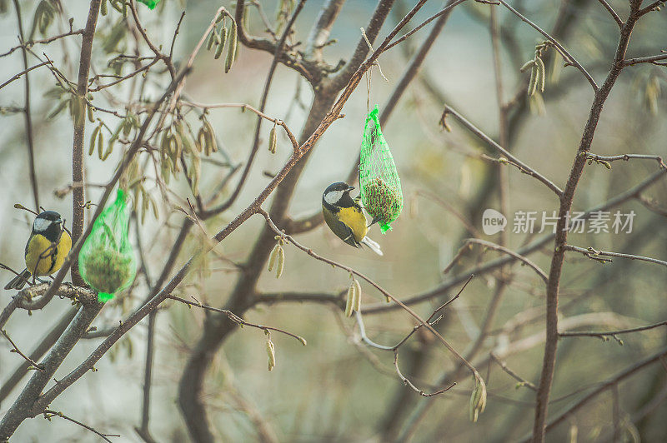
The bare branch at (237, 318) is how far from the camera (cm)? 95.7 centimeters
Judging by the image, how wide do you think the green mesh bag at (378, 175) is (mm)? 53 millimeters
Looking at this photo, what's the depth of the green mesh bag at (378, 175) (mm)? 1053 millimeters
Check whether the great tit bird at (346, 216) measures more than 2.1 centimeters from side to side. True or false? True
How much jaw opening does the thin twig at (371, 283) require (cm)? 0.6 centimeters
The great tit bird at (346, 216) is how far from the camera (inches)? 39.7 inches
